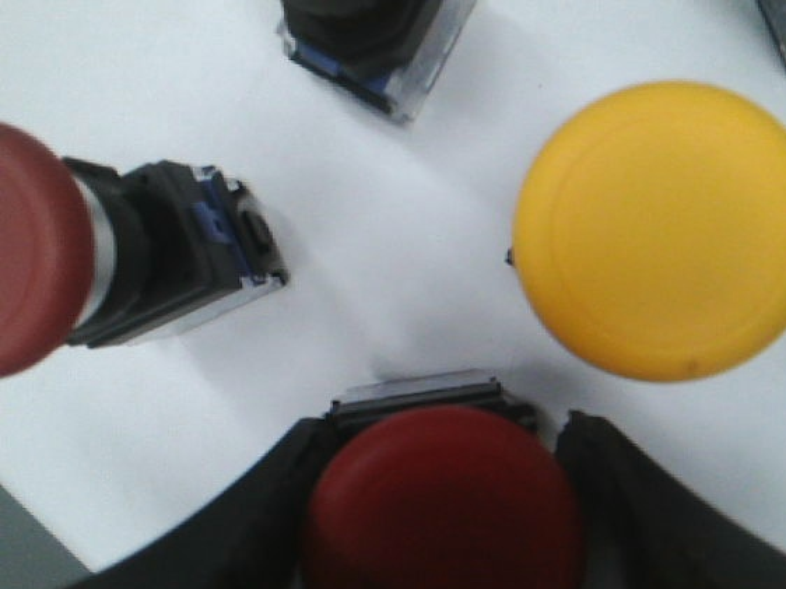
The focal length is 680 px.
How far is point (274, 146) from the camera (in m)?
0.17
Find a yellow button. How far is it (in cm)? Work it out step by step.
Location: (669, 231)
Edges: (669, 81), (669, 381)
Span in pixels = 381 − 81 = 300 px
Physical span ≈ 3.8 cm
Distance from the camera = focal length × physical span / span in pixels = 680 × 3.8 / 300 = 8.6 cm
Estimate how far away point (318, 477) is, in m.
0.11
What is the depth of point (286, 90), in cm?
16.8
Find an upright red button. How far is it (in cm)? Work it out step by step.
Location: (439, 540)
Edges: (306, 538), (581, 538)
Span in pixels = 581 − 306 = 275 px
Physical span ≈ 3.8 cm
Distance from the camera = focal length × physical span / span in pixels = 680 × 3.8 / 275 = 9.4 cm
